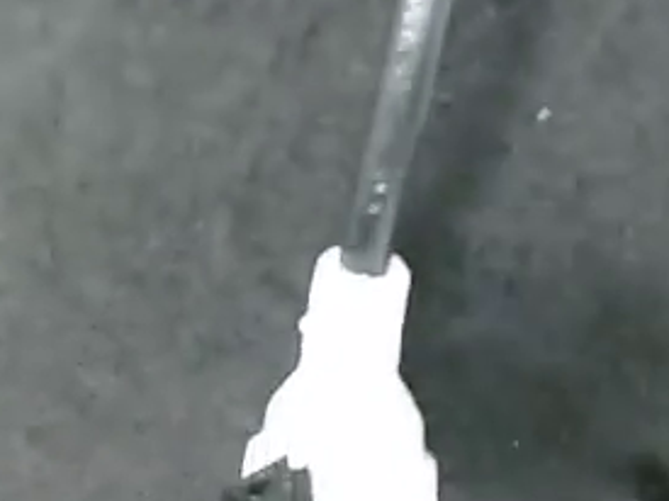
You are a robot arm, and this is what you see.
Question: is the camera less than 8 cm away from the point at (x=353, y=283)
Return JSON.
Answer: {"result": false}

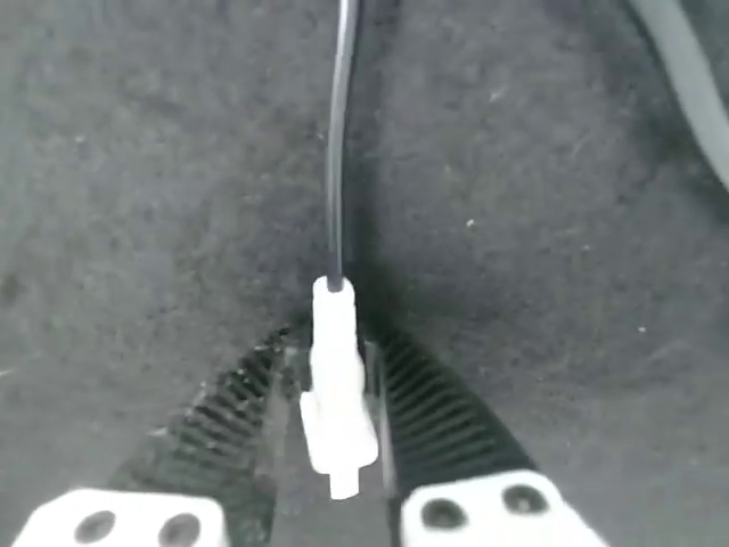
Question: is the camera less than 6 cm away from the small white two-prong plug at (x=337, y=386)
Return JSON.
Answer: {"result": false}

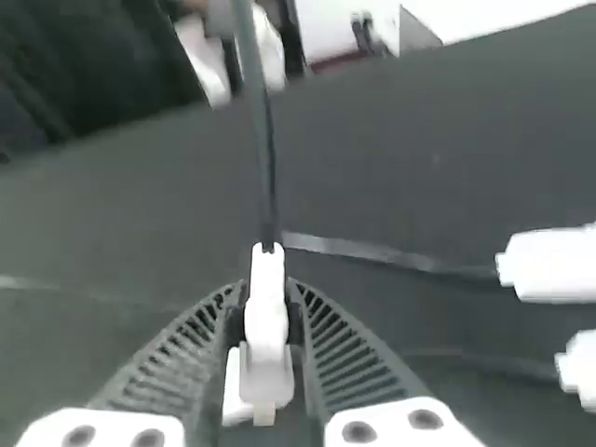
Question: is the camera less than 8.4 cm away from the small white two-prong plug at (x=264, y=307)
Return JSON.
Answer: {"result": false}

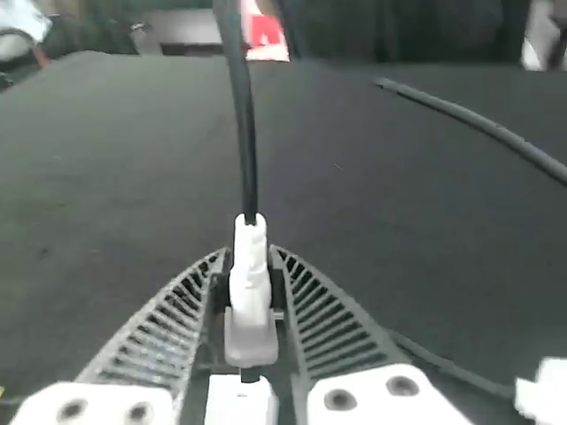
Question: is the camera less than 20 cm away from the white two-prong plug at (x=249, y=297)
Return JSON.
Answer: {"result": true}

